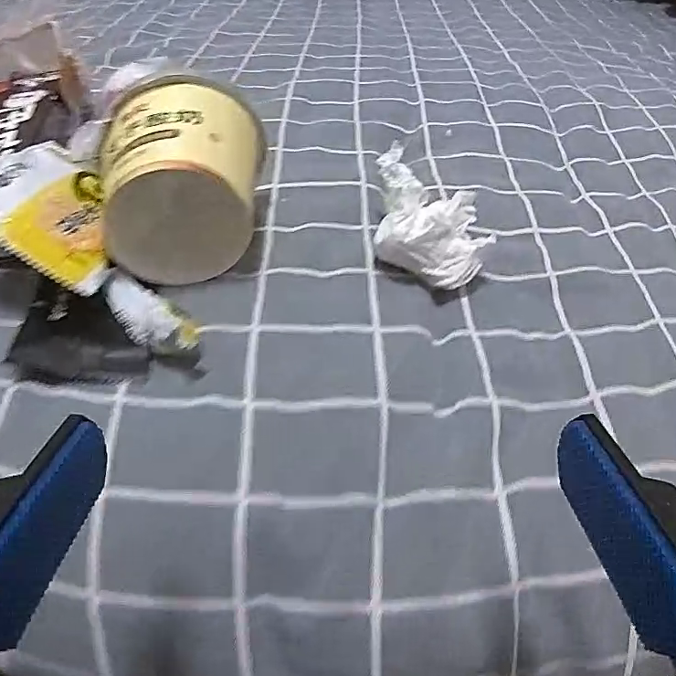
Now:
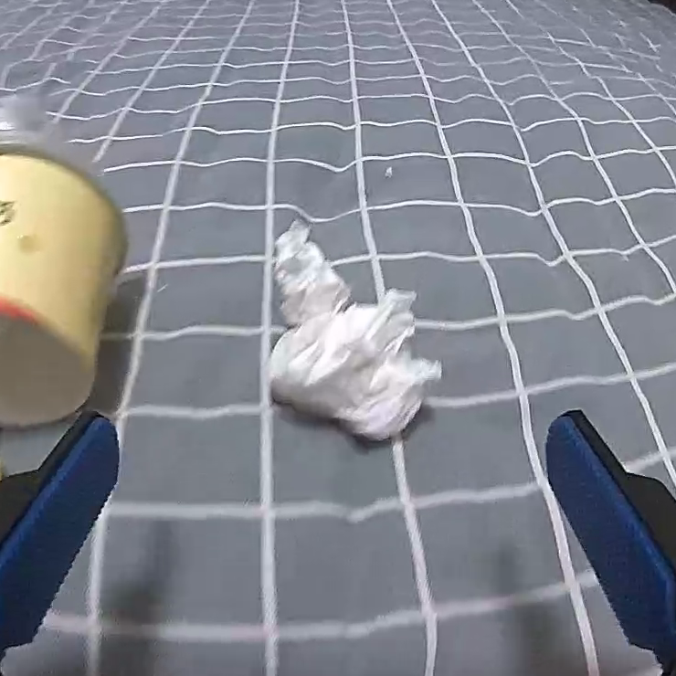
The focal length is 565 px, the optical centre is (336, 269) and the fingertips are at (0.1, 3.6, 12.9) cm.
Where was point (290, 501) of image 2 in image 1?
[392, 325]
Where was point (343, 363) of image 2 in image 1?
[430, 230]
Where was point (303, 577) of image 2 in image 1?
[404, 372]
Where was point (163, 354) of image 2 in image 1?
[289, 239]
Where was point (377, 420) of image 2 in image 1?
[451, 276]
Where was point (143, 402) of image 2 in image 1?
[279, 266]
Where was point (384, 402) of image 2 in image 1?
[455, 264]
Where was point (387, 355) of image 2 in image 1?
[458, 233]
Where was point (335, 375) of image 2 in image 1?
[424, 238]
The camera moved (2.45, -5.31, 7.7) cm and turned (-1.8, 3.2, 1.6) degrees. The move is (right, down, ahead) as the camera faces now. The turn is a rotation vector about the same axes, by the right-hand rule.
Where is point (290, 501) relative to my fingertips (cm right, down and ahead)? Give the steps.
Same point in image 1: (392, 325)
Lens distortion: too large to triangulate
Depth by eye ≈ 15.7 cm
Right of the camera ≈ -1.4 cm
Down from the camera ≈ 6.9 cm
From the fingertips = (right, down, depth) - fingertips = (-1.4, 6.9, 15.7) - (0.1, 3.6, 12.9) = (-1.5, 3.3, 2.8) cm
Would the fingertips close on that exact spot? no
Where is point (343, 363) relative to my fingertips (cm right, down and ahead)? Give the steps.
Same point in image 1: (430, 230)
Lens distortion: small
Without the rotation = (430, 230) rotated by (1.8, -3.2, -1.6) degrees = (397, 210)
Shift in y = 210 - 363 = -153 px
Pixels from centre = 210 - 269 = -59 px
Depth = (focal length * move down - pixels from centre * move ahead) / shift = (565 * (-5.31) - (-59) * 7.7) / (-153) = (-3000.15 - (-454.3)) / (-153) = -2545.85 / (-153) = 16.6 cm
Right of the camera = (x - centre x) * depth / focal length = (343 - 336) * 16.6 / 565 = 0.2 cm
Down from the camera = (y - centre y) * depth / focal length = (363 - 269) * 16.6 / 565 = 2.8 cm
From the fingertips = (right, down, depth) - fingertips = (0.2, 2.8, 16.6) - (0.1, 3.6, 12.9) = (0.1, -0.8, 3.7) cm
Would the fingertips close on that exact spot? no
